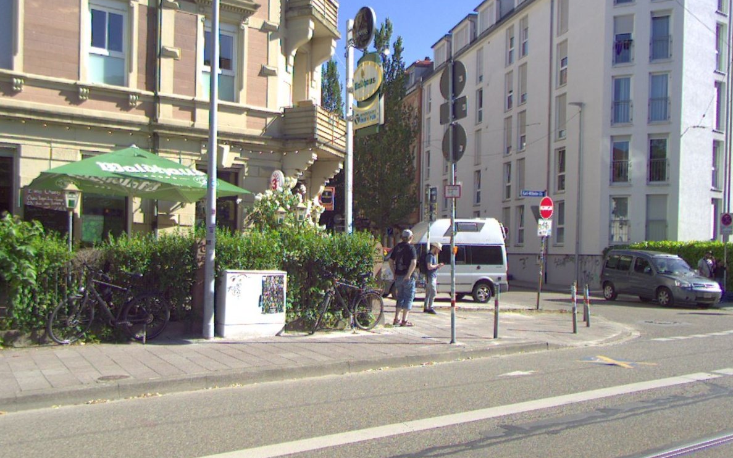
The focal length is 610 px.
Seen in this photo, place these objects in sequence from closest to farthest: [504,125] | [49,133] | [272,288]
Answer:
[272,288]
[49,133]
[504,125]

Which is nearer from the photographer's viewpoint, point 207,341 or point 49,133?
point 207,341

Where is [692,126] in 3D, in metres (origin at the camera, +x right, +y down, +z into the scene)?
(14.94, -4.53, 30.34)

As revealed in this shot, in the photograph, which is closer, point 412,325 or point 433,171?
point 412,325

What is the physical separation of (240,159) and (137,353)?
9298 millimetres

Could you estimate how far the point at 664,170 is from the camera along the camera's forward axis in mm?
29543

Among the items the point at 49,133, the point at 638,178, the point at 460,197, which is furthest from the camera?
the point at 460,197

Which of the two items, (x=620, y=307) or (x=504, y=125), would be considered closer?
(x=620, y=307)

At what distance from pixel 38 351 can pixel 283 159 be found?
10.4m

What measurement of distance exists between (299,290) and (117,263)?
129 inches

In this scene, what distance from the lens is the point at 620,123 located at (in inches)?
1186

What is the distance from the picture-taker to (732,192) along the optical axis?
32.7m

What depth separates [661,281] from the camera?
21159 mm

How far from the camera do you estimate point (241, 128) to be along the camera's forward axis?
53.2 ft

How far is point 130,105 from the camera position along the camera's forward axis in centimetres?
1461

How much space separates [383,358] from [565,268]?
2621 centimetres

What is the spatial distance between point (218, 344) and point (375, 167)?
19419 millimetres

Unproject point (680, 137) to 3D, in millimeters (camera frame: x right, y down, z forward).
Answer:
(14147, -3940, 29738)

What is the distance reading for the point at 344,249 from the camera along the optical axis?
36.5 feet

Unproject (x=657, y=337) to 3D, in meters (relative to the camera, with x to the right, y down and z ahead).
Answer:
(5.27, 1.93, 11.79)

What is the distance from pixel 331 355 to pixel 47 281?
434 cm

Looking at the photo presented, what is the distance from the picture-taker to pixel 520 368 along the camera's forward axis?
26.5ft

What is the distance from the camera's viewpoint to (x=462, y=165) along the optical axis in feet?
147
